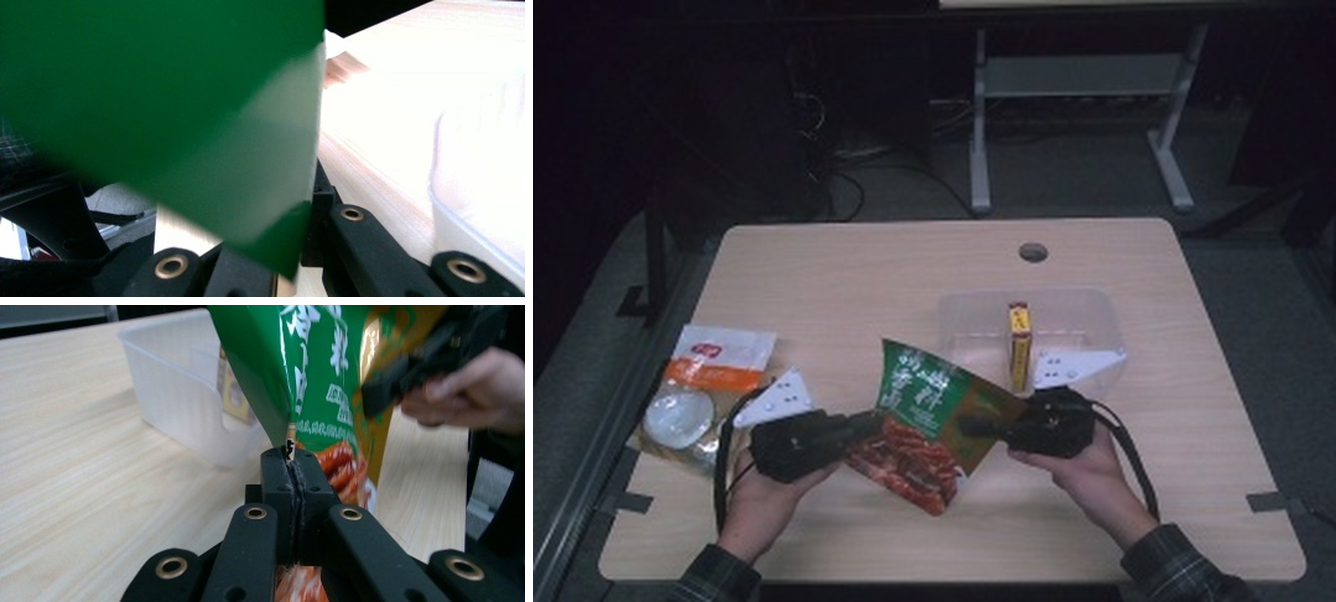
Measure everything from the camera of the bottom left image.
Q1. In this image, is the green snack pouch at pixel (x=322, y=373) over 6 cm away from the camera?
A1. yes

Q2. For my depth test, please say which of pixel (x=347, y=440) and pixel (x=440, y=399) is the farther object.
A2. Pixel (x=440, y=399) is more distant.

Q3. Please report the distance between the lens and pixel (x=86, y=466).
A3. It's roughly 23.4 cm from the lens.

Q4. Distance of pixel (x=393, y=480) from camera < 70 cm?
A4. yes

Q5. Please report the distance between the lens and pixel (x=446, y=444).
A5. Its depth is about 36.9 cm.

Q6. Which one's further back, pixel (x=388, y=409) or pixel (x=67, y=465)?
A6. That's pixel (x=67, y=465).

Q7. Between the green snack pouch at pixel (x=322, y=373) and pixel (x=388, y=409), how far is it?
A7. It comes to 7.3 cm.

Q8. Work out how far pixel (x=393, y=480) is from pixel (x=86, y=466).
A8. It comes to 30.3 cm.

